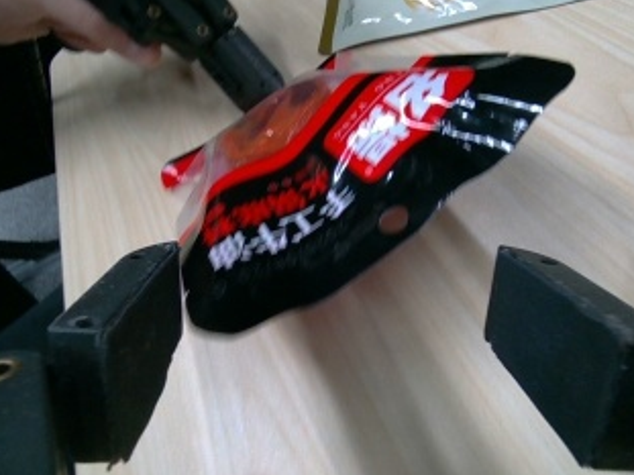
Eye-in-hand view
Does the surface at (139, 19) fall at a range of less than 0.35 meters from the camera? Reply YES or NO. YES.
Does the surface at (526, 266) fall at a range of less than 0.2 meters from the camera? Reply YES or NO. YES.
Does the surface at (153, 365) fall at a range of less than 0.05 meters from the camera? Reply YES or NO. NO.
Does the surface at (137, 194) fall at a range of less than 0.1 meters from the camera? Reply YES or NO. NO.
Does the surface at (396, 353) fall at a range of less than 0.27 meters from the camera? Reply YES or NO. YES.
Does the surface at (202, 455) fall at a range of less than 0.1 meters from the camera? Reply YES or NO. NO.
